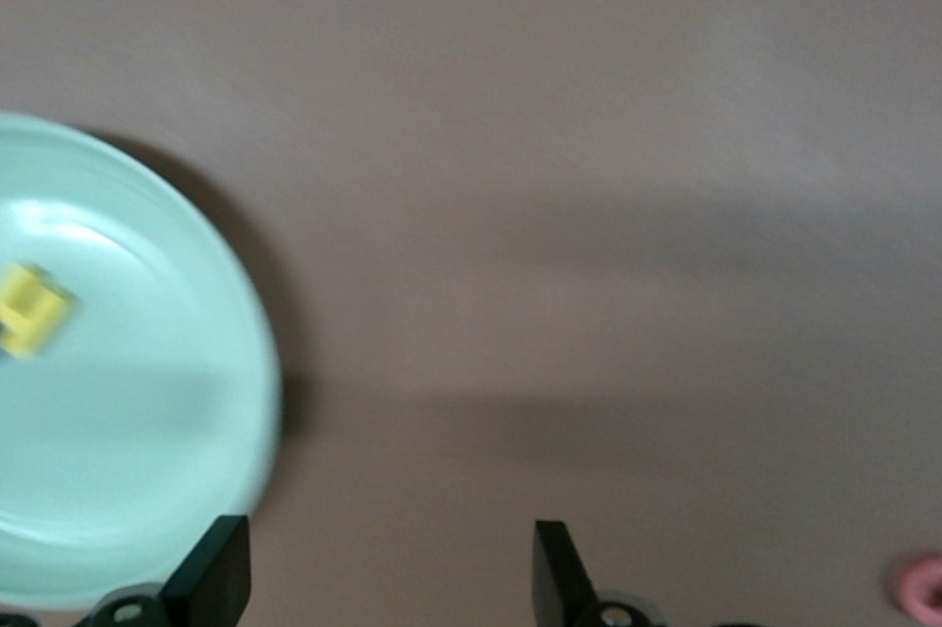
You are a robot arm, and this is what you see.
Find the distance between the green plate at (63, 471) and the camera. 276 millimeters
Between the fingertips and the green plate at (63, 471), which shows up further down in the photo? the fingertips
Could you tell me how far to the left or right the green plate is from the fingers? 149 millimeters to the left
